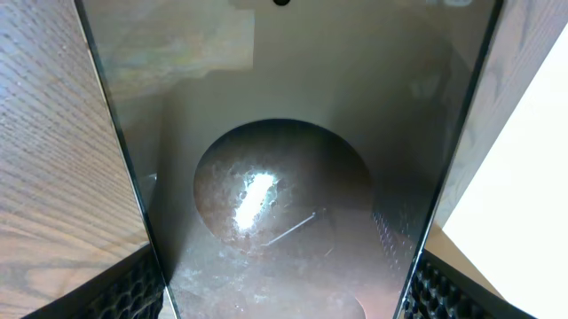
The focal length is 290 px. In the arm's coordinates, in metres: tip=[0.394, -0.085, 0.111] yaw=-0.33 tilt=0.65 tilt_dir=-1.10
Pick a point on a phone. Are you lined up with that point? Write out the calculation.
Phone: at (284, 106)
Going straight down, the gripper lands at: (283, 261)
Gap right in the image ~ 0.011 m
Gap up in the image ~ 0.047 m
Image right, in the arm's axes = (cos(yaw), sin(yaw)) = (cos(-0.33), sin(-0.33)) = (0.946, -0.324)
Image up, in the arm's axes = (-sin(yaw), cos(yaw)) = (0.324, 0.946)
Move = gap right * image right + gap up * image up = 0.011 * (0.946, -0.324) + 0.047 * (0.324, 0.946) = (0.026, 0.041) m
Goal = tip + move = (0.394, -0.085) + (0.026, 0.041) = (0.420, -0.044) m
Length of the move = sqrt(0.026**2 + 0.041**2) = 0.049 m
Lined up (within 0.02 m)? 0.049 >= 0.02, so no
